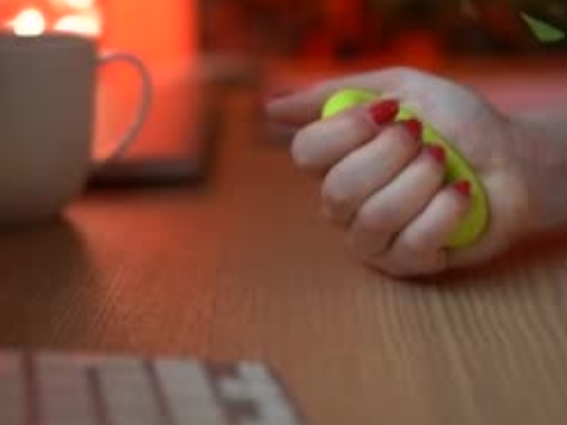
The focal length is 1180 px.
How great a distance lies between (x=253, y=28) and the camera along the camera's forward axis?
1.88 meters

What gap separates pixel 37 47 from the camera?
753mm

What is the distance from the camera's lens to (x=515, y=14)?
1.52 meters

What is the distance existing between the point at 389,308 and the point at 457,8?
119cm

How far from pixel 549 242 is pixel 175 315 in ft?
0.81

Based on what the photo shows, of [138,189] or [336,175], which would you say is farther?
[138,189]

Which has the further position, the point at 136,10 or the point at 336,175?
the point at 136,10

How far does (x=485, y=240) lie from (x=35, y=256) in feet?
0.88

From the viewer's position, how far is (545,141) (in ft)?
2.28

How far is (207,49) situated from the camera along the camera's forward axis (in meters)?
1.89

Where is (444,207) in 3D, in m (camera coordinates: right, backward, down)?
(0.08, -0.60, 0.00)

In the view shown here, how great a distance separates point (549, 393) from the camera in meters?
0.46

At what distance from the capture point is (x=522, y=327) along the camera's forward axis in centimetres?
55

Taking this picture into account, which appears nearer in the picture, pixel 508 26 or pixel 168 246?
pixel 168 246

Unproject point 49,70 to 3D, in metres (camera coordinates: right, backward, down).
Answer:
(-0.15, -0.76, -0.09)

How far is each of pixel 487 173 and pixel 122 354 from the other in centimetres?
26

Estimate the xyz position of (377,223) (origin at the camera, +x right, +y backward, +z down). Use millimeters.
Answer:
(49, -609, 6)

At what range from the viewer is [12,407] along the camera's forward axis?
407 millimetres

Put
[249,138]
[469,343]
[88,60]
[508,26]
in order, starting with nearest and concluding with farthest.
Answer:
[469,343], [88,60], [249,138], [508,26]

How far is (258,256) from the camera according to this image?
27.6 inches

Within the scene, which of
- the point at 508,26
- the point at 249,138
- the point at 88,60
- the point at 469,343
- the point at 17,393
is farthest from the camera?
the point at 508,26

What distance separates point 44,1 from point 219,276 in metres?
0.69

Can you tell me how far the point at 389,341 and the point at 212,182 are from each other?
41 centimetres
